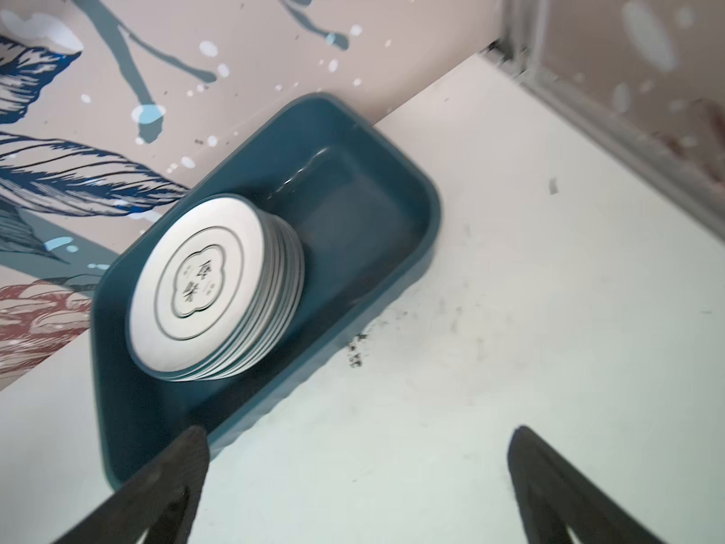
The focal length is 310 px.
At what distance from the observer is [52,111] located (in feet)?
0.891

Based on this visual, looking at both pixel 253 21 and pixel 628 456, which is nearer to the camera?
pixel 628 456

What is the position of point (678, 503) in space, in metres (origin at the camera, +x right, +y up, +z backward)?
(0.191, -0.131, -0.190)

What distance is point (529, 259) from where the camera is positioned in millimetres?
268

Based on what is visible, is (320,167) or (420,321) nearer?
(420,321)

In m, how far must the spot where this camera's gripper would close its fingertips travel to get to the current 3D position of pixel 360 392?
0.189

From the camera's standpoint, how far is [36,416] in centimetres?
41.0

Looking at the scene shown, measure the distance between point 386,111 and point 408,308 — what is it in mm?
262

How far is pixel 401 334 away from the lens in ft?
0.930

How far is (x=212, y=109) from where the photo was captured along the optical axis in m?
0.324

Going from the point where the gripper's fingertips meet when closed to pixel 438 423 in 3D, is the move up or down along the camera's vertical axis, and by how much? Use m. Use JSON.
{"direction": "down", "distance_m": 0.064}

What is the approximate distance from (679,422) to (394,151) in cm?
26.7

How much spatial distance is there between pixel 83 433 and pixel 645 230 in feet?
2.028

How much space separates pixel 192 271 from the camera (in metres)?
0.326

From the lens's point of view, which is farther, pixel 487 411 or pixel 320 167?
pixel 320 167

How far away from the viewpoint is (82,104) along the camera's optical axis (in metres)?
0.277

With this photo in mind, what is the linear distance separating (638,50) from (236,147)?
412 millimetres

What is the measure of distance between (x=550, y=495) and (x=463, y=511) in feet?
0.607

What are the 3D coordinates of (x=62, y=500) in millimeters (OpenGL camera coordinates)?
(-341, -243, -346)

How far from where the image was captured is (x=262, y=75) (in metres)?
0.318

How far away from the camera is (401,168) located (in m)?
0.265

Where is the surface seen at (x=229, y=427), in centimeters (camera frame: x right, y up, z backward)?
(-9.8, -10.7, -22.6)

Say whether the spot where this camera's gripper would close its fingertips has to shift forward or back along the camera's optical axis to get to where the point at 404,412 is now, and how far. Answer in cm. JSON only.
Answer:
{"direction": "forward", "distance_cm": 16.4}

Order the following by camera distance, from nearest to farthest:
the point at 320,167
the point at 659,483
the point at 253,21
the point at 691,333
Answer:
the point at 659,483
the point at 691,333
the point at 253,21
the point at 320,167

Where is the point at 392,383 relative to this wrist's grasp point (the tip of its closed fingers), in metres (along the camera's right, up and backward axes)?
(0.029, -0.042, -0.175)

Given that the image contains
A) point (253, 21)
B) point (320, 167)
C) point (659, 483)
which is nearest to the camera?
point (659, 483)

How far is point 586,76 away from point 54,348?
31.41 inches
